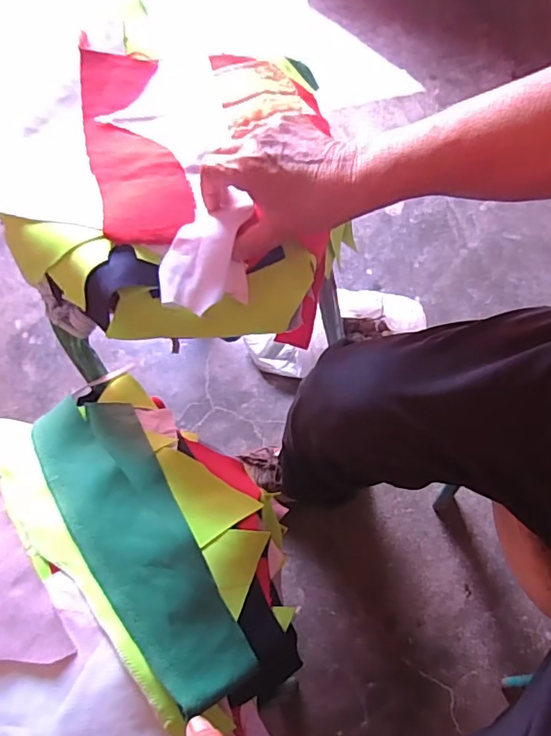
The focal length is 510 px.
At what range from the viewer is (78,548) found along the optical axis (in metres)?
0.418

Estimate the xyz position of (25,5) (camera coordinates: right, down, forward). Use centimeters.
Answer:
(-63.4, -89.1, 165.7)

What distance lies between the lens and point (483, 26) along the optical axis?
138.5cm

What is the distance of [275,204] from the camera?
1.357ft

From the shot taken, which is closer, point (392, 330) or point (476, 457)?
point (476, 457)

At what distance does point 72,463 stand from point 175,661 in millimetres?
202

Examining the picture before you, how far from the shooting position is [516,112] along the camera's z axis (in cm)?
35.9

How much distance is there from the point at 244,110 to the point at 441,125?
21.6cm

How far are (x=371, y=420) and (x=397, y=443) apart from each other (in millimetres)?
28

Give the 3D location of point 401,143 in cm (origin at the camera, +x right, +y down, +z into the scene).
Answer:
(9.1, -14.5, 38.7)

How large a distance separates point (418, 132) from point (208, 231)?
0.562 ft

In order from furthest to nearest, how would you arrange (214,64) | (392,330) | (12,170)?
(392,330) > (214,64) > (12,170)

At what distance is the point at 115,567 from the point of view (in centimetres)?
40.6

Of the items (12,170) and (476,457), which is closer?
(476,457)

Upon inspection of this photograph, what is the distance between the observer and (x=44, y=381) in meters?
0.925

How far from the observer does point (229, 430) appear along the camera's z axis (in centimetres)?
84.4

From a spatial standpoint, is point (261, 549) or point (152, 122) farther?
point (152, 122)

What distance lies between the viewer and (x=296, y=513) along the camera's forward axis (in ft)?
2.455

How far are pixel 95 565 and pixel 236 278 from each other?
0.883ft

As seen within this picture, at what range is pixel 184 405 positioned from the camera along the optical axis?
879 millimetres

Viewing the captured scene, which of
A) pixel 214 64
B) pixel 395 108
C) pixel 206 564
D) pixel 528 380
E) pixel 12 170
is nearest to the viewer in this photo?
pixel 528 380

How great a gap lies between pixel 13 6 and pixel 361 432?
5.690 feet

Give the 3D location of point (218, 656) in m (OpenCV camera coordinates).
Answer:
(-0.047, 0.239, 0.377)
